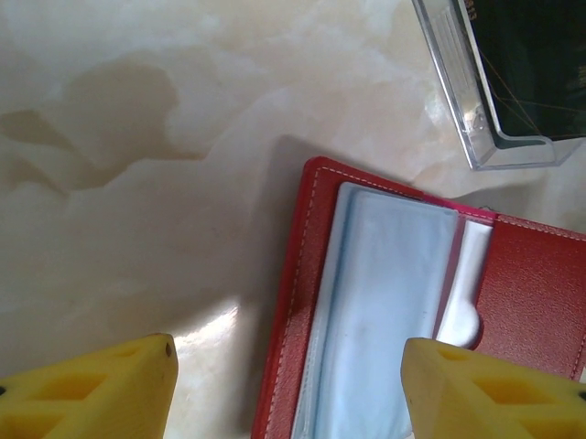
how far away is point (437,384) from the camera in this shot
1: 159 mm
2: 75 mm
2
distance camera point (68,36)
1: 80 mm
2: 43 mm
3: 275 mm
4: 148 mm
1
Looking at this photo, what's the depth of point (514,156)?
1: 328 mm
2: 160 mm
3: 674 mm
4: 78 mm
2
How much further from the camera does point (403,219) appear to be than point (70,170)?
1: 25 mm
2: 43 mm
2
